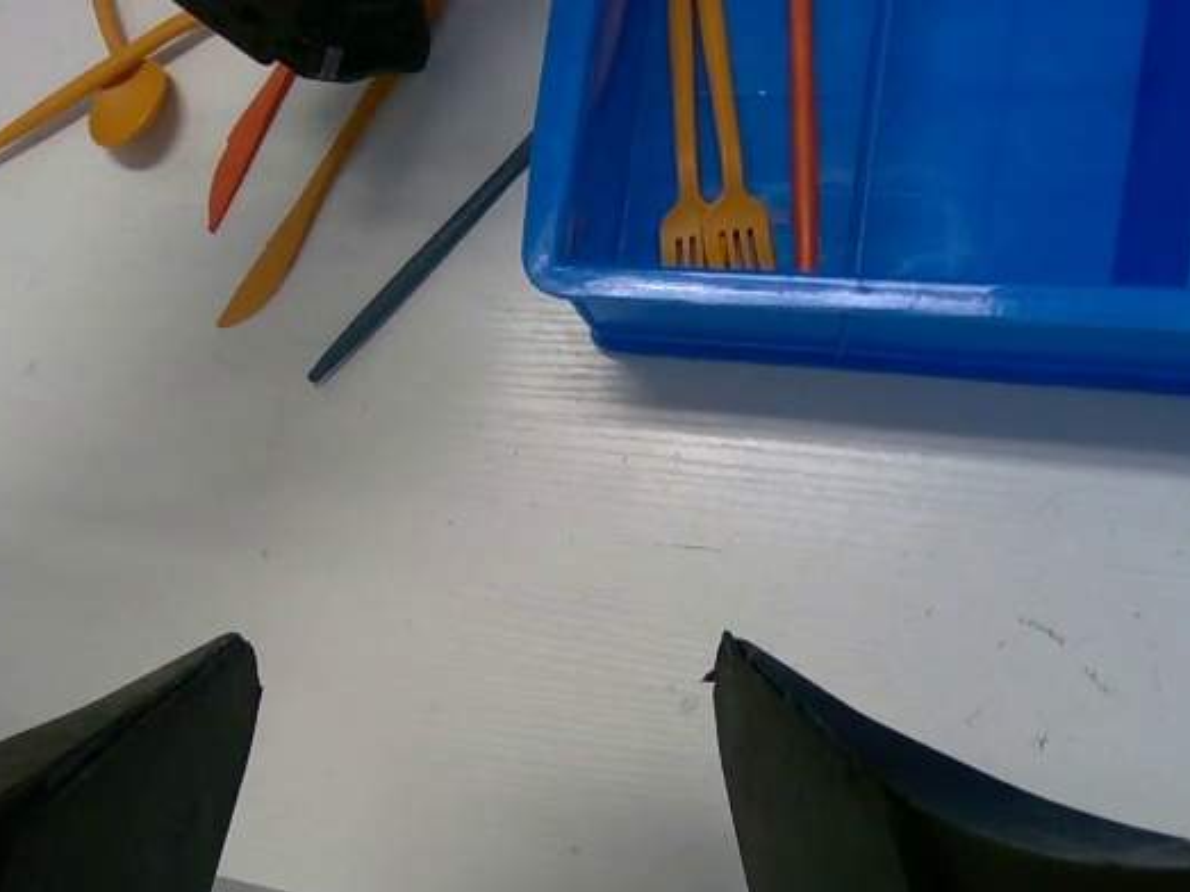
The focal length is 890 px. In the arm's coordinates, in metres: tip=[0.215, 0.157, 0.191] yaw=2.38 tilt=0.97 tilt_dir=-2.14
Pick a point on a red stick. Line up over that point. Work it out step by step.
Red stick: at (802, 114)
Spot straight below the gripper: (640, 634)
Error right in the image ≈ 0.058 m
Error up in the image ≈ 0.177 m
Image right, in the arm's axes = (cos(yaw), sin(yaw)) = (cos(2.38), sin(2.38)) = (-0.724, 0.690)
Image up, in the arm's axes = (-sin(yaw), cos(yaw)) = (-0.690, -0.724)
Move = error right · image right + error up · image up = 0.058 · (-0.724, 0.690) + 0.177 · (-0.690, -0.724) = (-0.164, -0.088) m
Goal = tip + move = (0.215, 0.157) + (-0.164, -0.088) = (0.051, 0.069) m
Length of the move = √((-0.164)² + (-0.088)²) = 0.186 m
Already lined up (within 0.02 m)? 0.186 ≥ 0.02, so no
